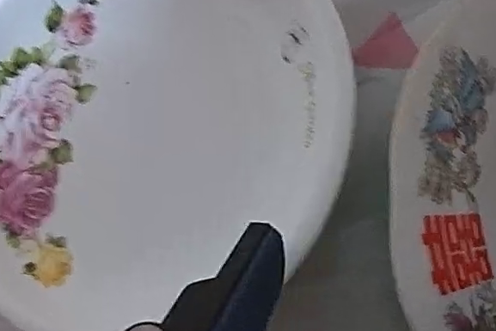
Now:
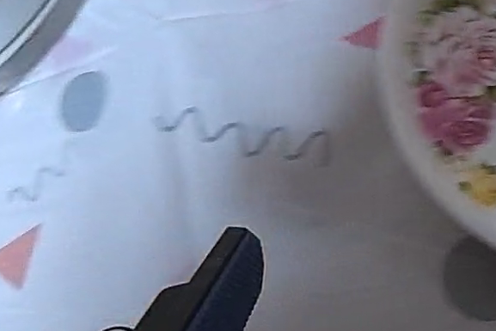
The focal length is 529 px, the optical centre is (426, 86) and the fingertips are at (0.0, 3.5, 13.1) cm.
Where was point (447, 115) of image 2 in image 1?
[17, 192]
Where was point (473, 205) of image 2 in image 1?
[30, 288]
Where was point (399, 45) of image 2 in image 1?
out of view
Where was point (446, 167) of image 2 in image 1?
[13, 252]
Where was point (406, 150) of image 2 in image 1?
out of view
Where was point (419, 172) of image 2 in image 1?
out of view
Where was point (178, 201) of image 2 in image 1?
out of view
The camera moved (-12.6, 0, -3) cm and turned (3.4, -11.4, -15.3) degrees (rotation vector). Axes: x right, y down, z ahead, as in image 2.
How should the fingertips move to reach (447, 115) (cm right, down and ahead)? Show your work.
In image 1: (17, 192)
Lens distortion: too large to triangulate
Depth by eye ≈ 19.4 cm
Right of the camera = (x - centre x) * depth / focal length = (447 - 426) * 19.4 / 529 = 0.8 cm
Down from the camera = (y - centre y) * depth / focal length = (115 - 86) * 19.4 / 529 = 1.1 cm
Offset = (right, down, depth) - fingertips = (0.8, 1.1, 19.4) - (0.0, 3.5, 13.1) = (0.8, -2.4, 6.3) cm
Between the fingers? no
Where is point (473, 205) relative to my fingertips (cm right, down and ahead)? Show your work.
In image 1: (30, 288)
Lens distortion: too large to triangulate
Depth by eye ≈ 17.0 cm
Right of the camera = (x - centre x) * depth / focal length = (473 - 426) * 17.0 / 529 = 1.5 cm
Down from the camera = (y - centre y) * depth / focal length = (205 - 86) * 17.0 / 529 = 3.8 cm
Offset = (right, down, depth) - fingertips = (1.5, 3.8, 17.0) - (0.0, 3.5, 13.1) = (1.5, 0.3, 3.9) cm
Between the fingers? no
